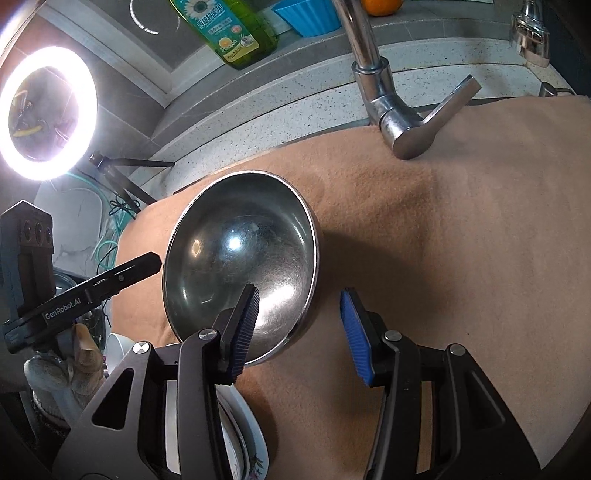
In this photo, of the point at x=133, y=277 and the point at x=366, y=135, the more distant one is the point at x=366, y=135.
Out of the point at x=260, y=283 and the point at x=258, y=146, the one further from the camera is the point at x=258, y=146.
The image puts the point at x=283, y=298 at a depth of 16.4 centimetres.
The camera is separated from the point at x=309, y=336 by 17.9 centimetres.
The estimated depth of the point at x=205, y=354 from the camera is 6.4 centimetres.
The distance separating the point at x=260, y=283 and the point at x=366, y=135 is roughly 17.5 centimetres.
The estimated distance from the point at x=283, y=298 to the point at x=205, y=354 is 10.2 centimetres.
